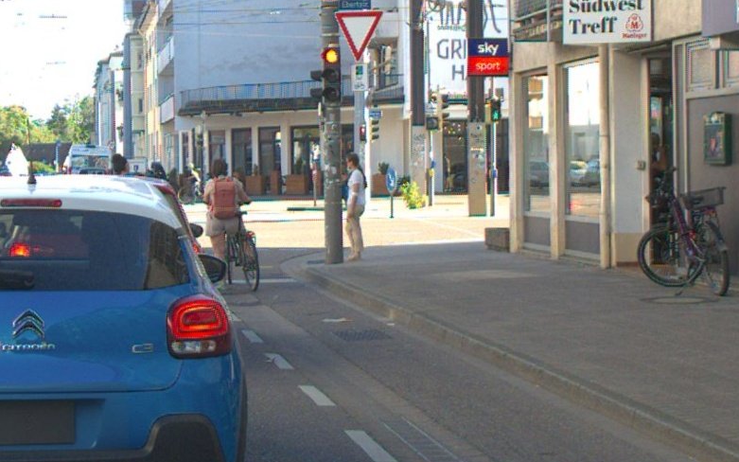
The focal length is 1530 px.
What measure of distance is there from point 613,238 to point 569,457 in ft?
37.0

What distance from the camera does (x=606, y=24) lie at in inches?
713

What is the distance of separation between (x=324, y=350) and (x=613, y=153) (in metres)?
7.11

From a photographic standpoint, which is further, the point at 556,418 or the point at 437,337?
the point at 437,337

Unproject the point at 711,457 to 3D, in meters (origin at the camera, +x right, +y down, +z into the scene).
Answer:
(1.77, 1.12, 8.31)

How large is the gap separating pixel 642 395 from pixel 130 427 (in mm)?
4934

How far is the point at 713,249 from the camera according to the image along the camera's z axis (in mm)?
15886

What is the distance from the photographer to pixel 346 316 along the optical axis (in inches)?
640

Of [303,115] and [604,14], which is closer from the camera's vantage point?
[604,14]

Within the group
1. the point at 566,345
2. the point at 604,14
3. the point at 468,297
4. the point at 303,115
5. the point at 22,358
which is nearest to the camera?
the point at 22,358

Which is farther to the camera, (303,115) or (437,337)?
(303,115)

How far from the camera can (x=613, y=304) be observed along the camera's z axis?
15106 millimetres

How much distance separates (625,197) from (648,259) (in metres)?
2.44

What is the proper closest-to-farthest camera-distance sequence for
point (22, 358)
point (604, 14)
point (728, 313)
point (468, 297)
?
point (22, 358) < point (728, 313) < point (468, 297) < point (604, 14)

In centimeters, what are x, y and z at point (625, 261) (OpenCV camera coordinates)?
(314, 35, 1941)

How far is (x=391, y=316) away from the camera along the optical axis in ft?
52.9

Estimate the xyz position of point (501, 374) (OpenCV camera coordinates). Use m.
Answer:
(0.96, 1.01, 11.60)

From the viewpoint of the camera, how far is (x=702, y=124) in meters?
16.9

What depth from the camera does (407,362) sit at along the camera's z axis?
1242 cm

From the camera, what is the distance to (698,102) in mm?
17152

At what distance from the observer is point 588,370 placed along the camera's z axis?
1069 cm

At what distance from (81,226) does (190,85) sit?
68509mm

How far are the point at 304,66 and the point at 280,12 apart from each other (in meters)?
2.74
